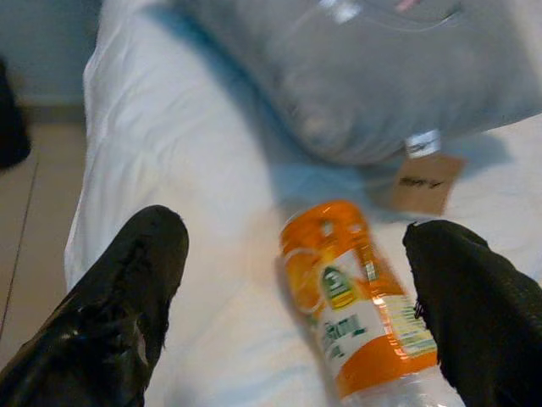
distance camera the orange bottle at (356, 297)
17.3 centimeters.

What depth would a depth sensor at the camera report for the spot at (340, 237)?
19.0 centimeters.

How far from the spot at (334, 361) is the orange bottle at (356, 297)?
3.4 centimeters.

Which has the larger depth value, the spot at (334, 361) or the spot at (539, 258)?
The spot at (539, 258).

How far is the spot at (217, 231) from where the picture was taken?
24.8 centimeters.

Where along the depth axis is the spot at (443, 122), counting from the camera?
25.4 centimeters.

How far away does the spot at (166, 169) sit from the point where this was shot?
28.5 centimeters.

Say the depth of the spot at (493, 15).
26.9 centimeters.

